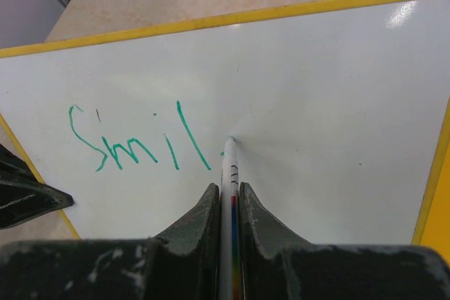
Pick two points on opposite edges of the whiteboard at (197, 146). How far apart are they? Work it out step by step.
Real size: about 34.3 cm
Opposite edges: (34, 166), (443, 117)
Apparent size = sqrt((443 - 34)^2 + (166 - 117)^2) = 412 px
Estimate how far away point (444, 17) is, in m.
0.14
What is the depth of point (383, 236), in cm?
22.6
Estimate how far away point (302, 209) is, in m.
0.23
